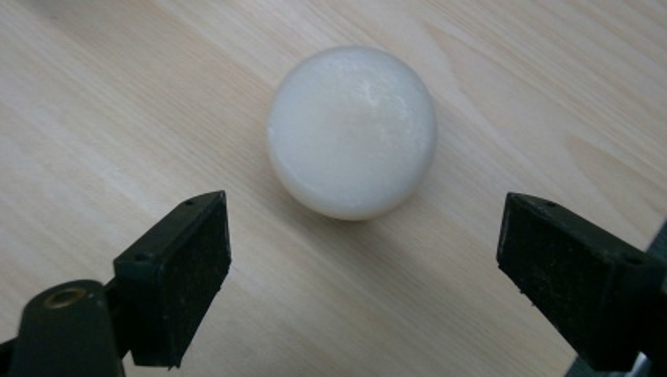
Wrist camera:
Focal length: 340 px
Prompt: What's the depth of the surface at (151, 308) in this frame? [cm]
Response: 6.3 cm.

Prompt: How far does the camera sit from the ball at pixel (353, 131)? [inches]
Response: 4.8 in.

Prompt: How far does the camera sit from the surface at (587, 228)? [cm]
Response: 7.2 cm.

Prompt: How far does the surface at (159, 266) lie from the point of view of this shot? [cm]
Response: 6.2 cm.

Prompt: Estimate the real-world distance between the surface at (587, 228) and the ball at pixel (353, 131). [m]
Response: 0.074 m.

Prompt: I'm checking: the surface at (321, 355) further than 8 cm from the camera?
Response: Yes.

